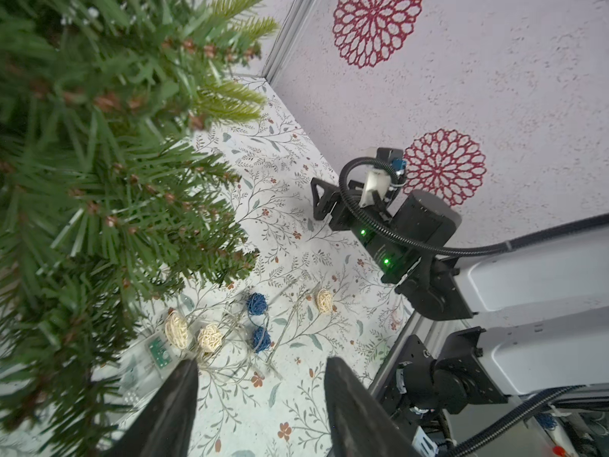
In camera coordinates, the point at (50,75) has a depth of 0.058m.
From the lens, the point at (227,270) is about 0.163m away.
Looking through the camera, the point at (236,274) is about 0.171m away.
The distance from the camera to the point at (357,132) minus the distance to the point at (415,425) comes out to 0.678m.
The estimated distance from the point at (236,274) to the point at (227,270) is 0.010m.
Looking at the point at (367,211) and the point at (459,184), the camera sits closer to the point at (367,211).
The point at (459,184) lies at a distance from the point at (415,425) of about 0.681m.
